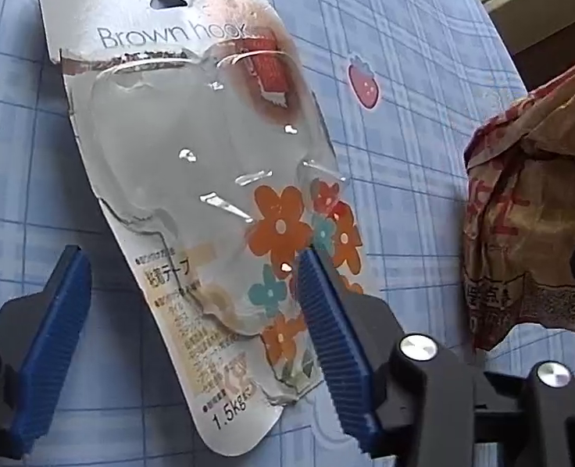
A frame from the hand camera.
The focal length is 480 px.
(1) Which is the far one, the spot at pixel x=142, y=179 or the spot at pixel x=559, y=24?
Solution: Looks like the spot at pixel x=559, y=24.
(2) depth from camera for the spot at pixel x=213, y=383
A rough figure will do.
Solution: Its depth is about 127 millimetres.
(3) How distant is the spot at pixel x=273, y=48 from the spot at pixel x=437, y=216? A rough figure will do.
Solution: approx 135 millimetres
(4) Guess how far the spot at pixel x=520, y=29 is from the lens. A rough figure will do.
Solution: 1517 millimetres, roughly.
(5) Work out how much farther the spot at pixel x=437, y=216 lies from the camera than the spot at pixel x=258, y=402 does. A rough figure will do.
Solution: Looks like 113 millimetres.
